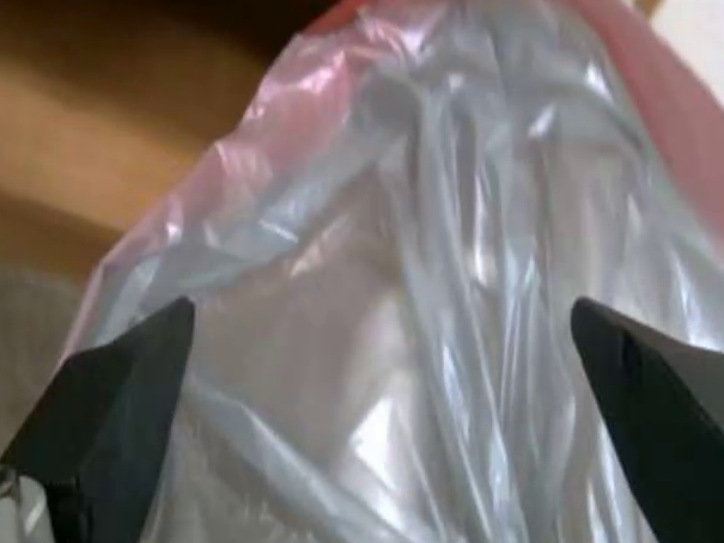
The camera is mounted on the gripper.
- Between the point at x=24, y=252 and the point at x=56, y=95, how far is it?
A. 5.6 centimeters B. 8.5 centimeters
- B.
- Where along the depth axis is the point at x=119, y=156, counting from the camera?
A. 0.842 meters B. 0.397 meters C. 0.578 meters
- B.
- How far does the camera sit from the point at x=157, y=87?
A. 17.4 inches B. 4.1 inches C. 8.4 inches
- A.
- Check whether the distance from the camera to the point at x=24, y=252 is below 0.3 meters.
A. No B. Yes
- A.
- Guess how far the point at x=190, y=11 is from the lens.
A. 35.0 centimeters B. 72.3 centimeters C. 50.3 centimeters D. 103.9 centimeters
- C.
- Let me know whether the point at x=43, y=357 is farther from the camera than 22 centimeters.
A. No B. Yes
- B.
